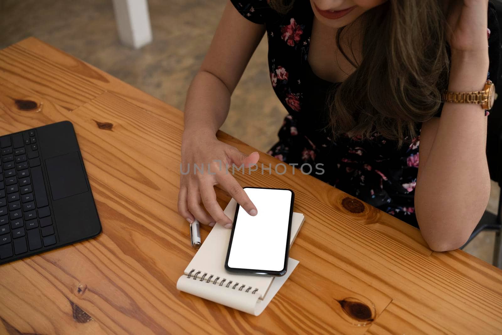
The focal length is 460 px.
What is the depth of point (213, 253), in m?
0.65
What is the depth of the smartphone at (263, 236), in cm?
70.4
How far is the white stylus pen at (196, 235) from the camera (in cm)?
72.0
